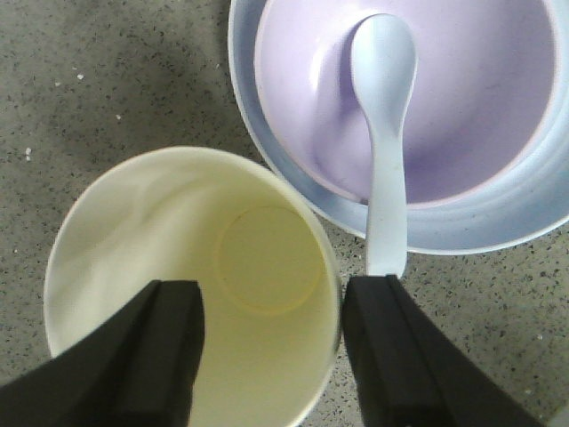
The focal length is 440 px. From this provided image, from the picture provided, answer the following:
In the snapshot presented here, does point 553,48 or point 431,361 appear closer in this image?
point 431,361

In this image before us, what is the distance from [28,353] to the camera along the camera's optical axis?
26.3cm

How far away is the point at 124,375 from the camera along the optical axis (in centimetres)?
7.5

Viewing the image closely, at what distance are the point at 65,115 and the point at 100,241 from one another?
0.514 feet

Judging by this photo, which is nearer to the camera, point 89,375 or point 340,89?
point 89,375

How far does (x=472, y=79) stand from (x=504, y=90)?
0.86 inches

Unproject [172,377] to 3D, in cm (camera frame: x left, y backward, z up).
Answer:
(1.7, -7.4, -3.0)

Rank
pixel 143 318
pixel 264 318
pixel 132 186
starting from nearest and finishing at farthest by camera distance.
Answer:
pixel 143 318 < pixel 132 186 < pixel 264 318

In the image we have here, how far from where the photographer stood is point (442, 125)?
23.3cm

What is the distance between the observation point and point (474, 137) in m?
0.214

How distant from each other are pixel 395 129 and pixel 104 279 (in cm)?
14.1

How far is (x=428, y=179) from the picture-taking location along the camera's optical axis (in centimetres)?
21.3

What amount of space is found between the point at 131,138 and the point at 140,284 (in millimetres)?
132

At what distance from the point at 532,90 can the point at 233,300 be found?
0.161 metres

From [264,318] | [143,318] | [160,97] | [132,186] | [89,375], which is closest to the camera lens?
[89,375]

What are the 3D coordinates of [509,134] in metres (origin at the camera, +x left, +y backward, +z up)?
(-0.104, -0.197, 0.027)

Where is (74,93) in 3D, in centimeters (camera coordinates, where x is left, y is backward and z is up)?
(12.2, -26.7, 6.2)

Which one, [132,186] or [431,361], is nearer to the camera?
[431,361]

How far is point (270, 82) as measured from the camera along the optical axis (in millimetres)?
214

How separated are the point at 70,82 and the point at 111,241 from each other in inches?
6.43

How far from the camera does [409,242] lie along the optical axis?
0.230 metres

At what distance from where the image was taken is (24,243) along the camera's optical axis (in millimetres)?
266

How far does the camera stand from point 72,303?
0.135 metres
